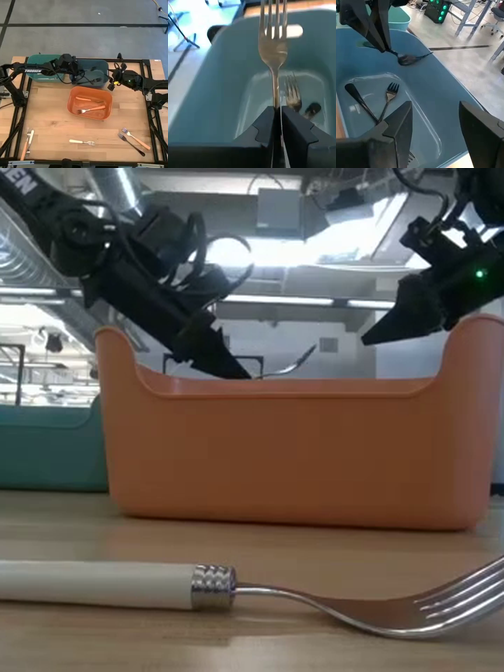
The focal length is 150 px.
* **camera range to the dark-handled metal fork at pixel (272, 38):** 10.8 cm
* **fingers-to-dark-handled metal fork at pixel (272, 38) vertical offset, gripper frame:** 5.0 cm up
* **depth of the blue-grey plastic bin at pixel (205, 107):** 18.2 cm
